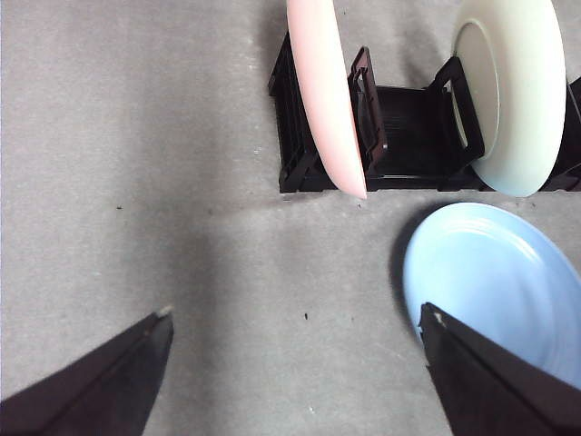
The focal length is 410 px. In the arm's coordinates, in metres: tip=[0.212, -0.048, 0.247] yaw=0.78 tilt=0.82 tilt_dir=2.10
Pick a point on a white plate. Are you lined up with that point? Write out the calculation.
White plate: at (517, 90)
Where the gripper would land if lowered vertically: (226, 374)
Offset right in the image ≈ 0.177 m
Offset up in the image ≈ 0.179 m
Image right, in the arm's axes = (cos(yaw), sin(yaw)) = (cos(0.78), sin(0.78)) = (0.711, 0.703)
Image up, in the arm's axes = (-sin(yaw), cos(yaw)) = (-0.703, 0.711)
Move = offset right × image right + offset up × image up = 0.177 × (0.711, 0.703) + 0.179 × (-0.703, 0.711) = (0.000, 0.252) m
Target = tip + move = (0.212, -0.048) + (0.000, 0.252) = (0.212, 0.204) m
Distance to move = √(0.000² + 0.252²) = 0.252 m
Lined up (within 0.02 m)? 0.252 ≥ 0.02, so no
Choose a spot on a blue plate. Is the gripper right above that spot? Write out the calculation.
Blue plate: at (495, 272)
Where the gripper would land if lowered vertically: (226, 374)
Offset right in the image ≈ 0.263 m
Offset up in the image ≈ 0.100 m
Image right, in the arm's axes = (cos(yaw), sin(yaw)) = (cos(0.78), sin(0.78)) = (0.711, 0.703)
Image up, in the arm's axes = (-sin(yaw), cos(yaw)) = (-0.703, 0.711)
Move = offset right × image right + offset up × image up = 0.263 × (0.711, 0.703) + 0.100 × (-0.703, 0.711) = (0.117, 0.256) m
Target = tip + move = (0.212, -0.048) + (0.117, 0.256) = (0.329, 0.208) m
Distance to move = √(0.117² + 0.256²) = 0.281 m
Lined up (within 0.02 m)? 0.281 ≥ 0.02, so no
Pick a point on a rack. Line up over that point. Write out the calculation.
Rack: at (408, 136)
Where the gripper would land if lowered vertically: (226, 374)
Offset right in the image ≈ 0.177 m
Offset up in the image ≈ 0.240 m
Image right, in the arm's axes = (cos(yaw), sin(yaw)) = (cos(0.78), sin(0.78)) = (0.711, 0.703)
Image up, in the arm's axes = (-sin(yaw), cos(yaw)) = (-0.703, 0.711)
Move = offset right × image right + offset up × image up = 0.177 × (0.711, 0.703) + 0.240 × (-0.703, 0.711) = (-0.043, 0.295) m
Target = tip + move = (0.212, -0.048) + (-0.043, 0.295) = (0.169, 0.247) m
Distance to move = √((-0.043)² + 0.295²) = 0.298 m
Already lined up (within 0.02 m)? 0.298 ≥ 0.02, so no
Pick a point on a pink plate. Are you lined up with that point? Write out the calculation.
Pink plate: at (324, 100)
Where the gripper would land if lowered vertically: (226, 374)
Offset right in the image ≈ 0.035 m
Offset up in the image ≈ 0.146 m
Image right, in the arm's axes = (cos(yaw), sin(yaw)) = (cos(0.78), sin(0.78)) = (0.711, 0.703)
Image up, in the arm's axes = (-sin(yaw), cos(yaw)) = (-0.703, 0.711)
Move = offset right × image right + offset up × image up = 0.035 × (0.711, 0.703) + 0.146 × (-0.703, 0.711) = (-0.078, 0.128) m
Target = tip + move = (0.212, -0.048) + (-0.078, 0.128) = (0.134, 0.080) m
Distance to move = √((-0.078)² + 0.128²) = 0.150 m
Lined up (within 0.02 m)? 0.150 ≥ 0.02, so no
